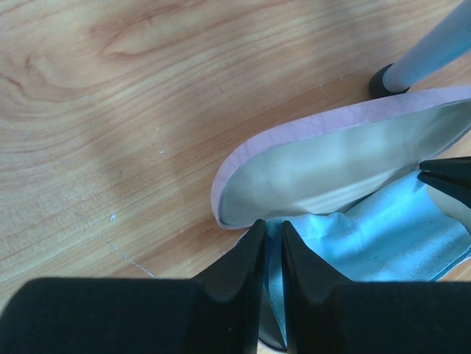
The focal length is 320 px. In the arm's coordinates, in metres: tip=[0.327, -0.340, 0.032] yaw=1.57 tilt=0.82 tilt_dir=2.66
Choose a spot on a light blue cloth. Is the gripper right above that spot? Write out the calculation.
Light blue cloth: pixel (393, 240)
Going straight down, the gripper lands at: (259, 212)
Error right in the image ≈ 0.075 m
Error up in the image ≈ -0.019 m
Image right, in the arm's axes = (cos(yaw), sin(yaw)) = (cos(1.57), sin(1.57)) = (0.001, 1.000)
Image up, in the arm's axes = (-sin(yaw), cos(yaw)) = (-1.000, 0.001)
Move = error right × image right + error up × image up = 0.075 × (0.001, 1.000) + (-0.019) × (-1.000, 0.001) = (0.019, 0.075) m
Goal = tip + move = (0.327, -0.340) + (0.019, 0.075) = (0.346, -0.265) m
Distance to move = √(0.019² + 0.075²) = 0.077 m
Lined up (within 0.02 m)? 0.077 ≥ 0.02, so no
